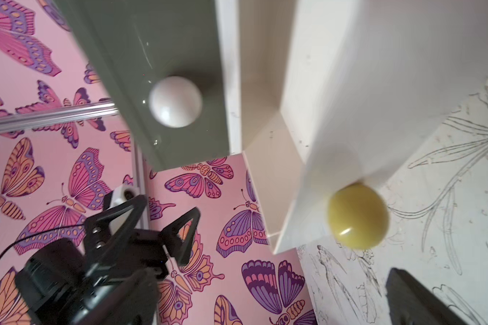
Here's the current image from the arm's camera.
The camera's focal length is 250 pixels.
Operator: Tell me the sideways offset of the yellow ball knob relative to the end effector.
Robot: Right 0.037 m.
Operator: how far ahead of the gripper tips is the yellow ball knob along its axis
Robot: 0.020 m.
